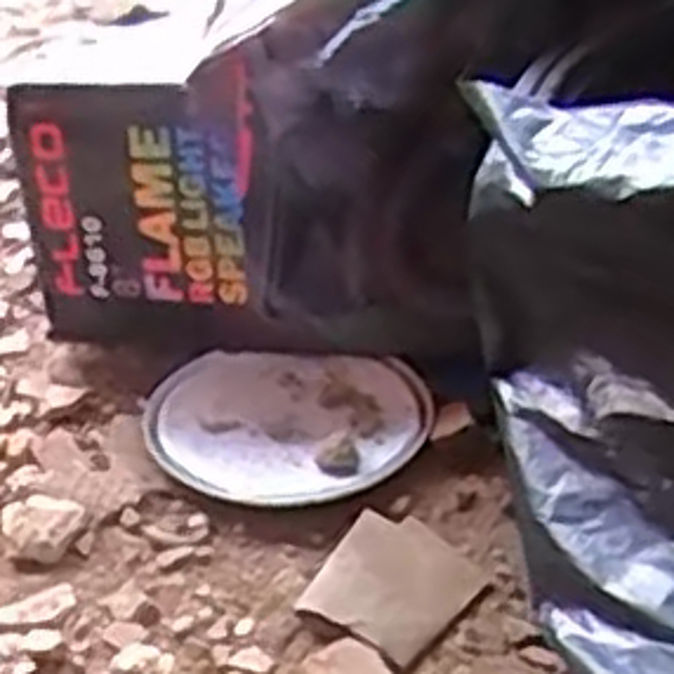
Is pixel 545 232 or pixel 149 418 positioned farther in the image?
pixel 149 418

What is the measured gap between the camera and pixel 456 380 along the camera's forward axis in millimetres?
694

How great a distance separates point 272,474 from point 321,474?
24 millimetres

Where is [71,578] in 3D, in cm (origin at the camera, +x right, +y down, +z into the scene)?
(-11.9, 10.8, 61.1)

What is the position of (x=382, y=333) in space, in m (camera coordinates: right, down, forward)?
(0.024, -0.002, 0.718)

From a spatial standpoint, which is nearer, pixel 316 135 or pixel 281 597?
pixel 281 597

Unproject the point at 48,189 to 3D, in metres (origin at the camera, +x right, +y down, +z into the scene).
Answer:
(-0.147, -0.075, 0.706)

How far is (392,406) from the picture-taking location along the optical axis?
0.701 metres

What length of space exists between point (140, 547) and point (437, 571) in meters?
0.136

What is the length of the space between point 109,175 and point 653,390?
0.299 meters

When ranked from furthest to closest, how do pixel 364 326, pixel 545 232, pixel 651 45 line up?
pixel 364 326
pixel 651 45
pixel 545 232

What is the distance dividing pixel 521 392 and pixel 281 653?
149 millimetres

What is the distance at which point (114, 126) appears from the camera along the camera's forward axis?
2.246 ft

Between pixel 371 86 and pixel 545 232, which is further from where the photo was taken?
pixel 371 86

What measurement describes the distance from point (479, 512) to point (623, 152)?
197mm

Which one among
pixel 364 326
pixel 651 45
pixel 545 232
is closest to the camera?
pixel 545 232

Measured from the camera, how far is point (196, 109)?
678mm

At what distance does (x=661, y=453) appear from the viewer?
53.5cm

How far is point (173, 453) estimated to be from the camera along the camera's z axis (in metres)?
0.664

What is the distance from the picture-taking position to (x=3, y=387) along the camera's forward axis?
2.434 ft

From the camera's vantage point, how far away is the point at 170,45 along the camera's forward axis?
1.132m

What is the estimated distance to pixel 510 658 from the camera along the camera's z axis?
575 mm

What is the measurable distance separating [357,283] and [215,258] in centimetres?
7.4
